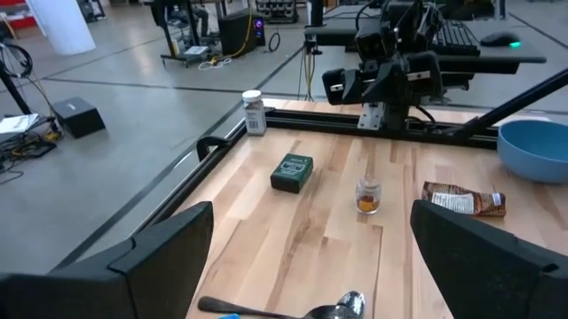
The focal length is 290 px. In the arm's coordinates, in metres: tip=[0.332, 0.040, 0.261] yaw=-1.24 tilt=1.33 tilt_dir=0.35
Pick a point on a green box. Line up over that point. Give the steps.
Green box: at (293, 172)
Where the gripper would land: below the image
Gap right in the image ≈ -0.016 m
Gap up in the image ≈ 0.361 m
Image right, in the arm's axes = (cos(yaw), sin(yaw)) = (cos(-1.24), sin(-1.24)) = (0.325, -0.946)
Image up, in the arm's axes = (-sin(yaw), cos(yaw)) = (0.946, 0.325)
Move = gap right × image right + gap up × image up = -0.016 × (0.325, -0.946) + 0.361 × (0.946, 0.325) = (0.336, 0.132) m
Target = tip + move = (0.332, 0.040) + (0.336, 0.132) = (0.668, 0.172) m
Length of the move = √(0.336² + 0.132²) = 0.361 m
Already lined up (within 0.02 m)? 0.361 ≥ 0.02, so no
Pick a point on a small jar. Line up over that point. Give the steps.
Small jar: at (367, 190)
Where the gripper would land: below the image
Gap right in the image ≈ 0.103 m
Gap up in the image ≈ 0.275 m
Image right, in the arm's axes = (cos(yaw), sin(yaw)) = (cos(-1.24), sin(-1.24)) = (0.325, -0.946)
Image up, in the arm's axes = (-sin(yaw), cos(yaw)) = (0.946, 0.325)
Move = gap right × image right + gap up × image up = 0.103 × (0.325, -0.946) + 0.275 × (0.946, 0.325) = (0.294, -0.008) m
Target = tip + move = (0.332, 0.040) + (0.294, -0.008) = (0.626, 0.032) m
Length of the move = √(0.294² + (-0.008)²) = 0.294 m
Already lined up (within 0.02 m)? 0.294 ≥ 0.02, so no
